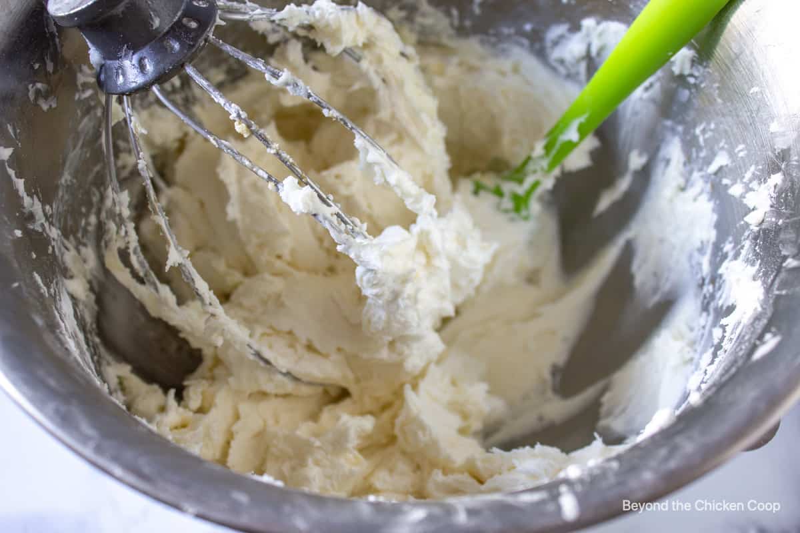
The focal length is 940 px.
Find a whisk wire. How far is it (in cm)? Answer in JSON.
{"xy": [271, 147], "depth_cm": 29.7}
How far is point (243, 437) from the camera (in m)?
0.344
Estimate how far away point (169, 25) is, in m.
0.279
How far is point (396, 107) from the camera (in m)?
0.386
